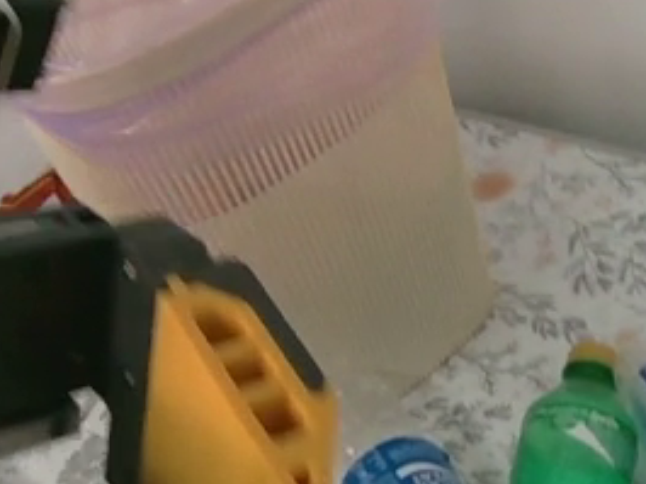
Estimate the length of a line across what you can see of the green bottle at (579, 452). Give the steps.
Physical size ≈ 5.7 cm
Edge pixels: (521, 438), (634, 466)
Size in the image = √((634 - 521)² + (466 - 438)²) = 116 px
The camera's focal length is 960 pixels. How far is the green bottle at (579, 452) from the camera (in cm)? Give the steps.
Distance from the camera = focal length · physical size / size in the image = 960 · 5.7 / 116 = 47.2 cm
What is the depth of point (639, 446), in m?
0.526
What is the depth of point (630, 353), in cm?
58.9
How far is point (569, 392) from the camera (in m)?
0.513
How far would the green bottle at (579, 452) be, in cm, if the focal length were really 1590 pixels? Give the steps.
Distance from the camera = focal length · physical size / size in the image = 1590 · 5.7 / 116 = 78.1 cm
